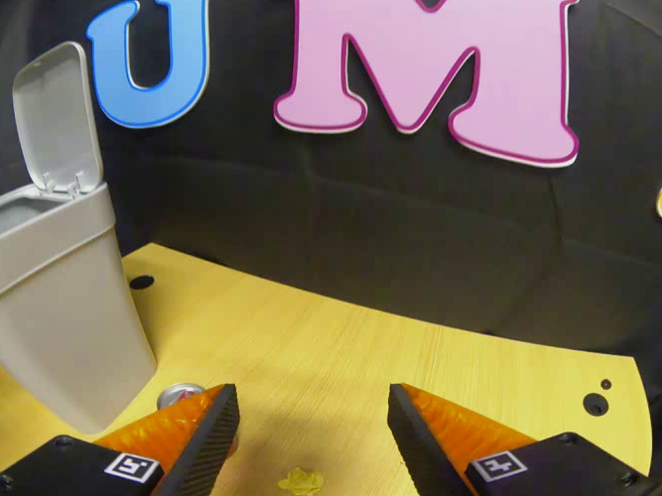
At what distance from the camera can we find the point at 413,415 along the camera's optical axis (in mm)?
107

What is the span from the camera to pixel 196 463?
0.232ft

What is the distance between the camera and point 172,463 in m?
0.07

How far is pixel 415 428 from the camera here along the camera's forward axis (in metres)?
0.10

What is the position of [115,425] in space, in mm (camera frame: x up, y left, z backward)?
(-231, 246, -246)

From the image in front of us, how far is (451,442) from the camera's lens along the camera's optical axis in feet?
0.28

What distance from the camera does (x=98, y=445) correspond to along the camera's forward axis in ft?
0.19

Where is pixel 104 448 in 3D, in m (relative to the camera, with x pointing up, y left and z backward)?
(-0.069, 0.067, -0.057)

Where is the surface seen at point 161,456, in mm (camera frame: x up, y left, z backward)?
(-75, 53, -68)

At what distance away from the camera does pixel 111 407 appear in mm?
247

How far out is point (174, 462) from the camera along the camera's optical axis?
0.07 m

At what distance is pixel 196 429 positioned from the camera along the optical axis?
90mm
